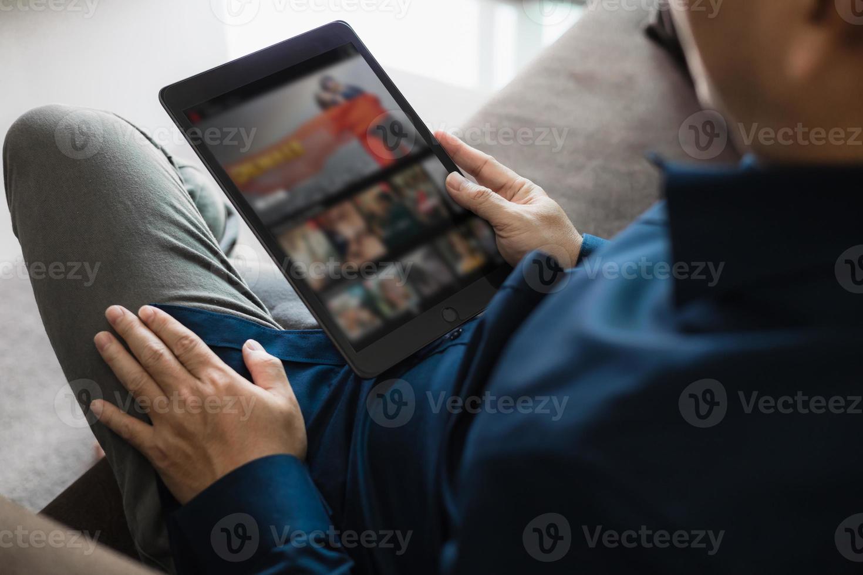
What is the depth value of the tablet at <341, 192>? Measure in centimeters. Roughly is fine. Answer: Around 60 cm
The tablet at <341, 192>: how wide? Measure in centimeters. Roughly is fine. Answer: Around 13 cm
How long is the tablet at <341, 192>, measured along its longest visible side? Measure in centimeters. Roughly is fine. Answer: Around 19 cm
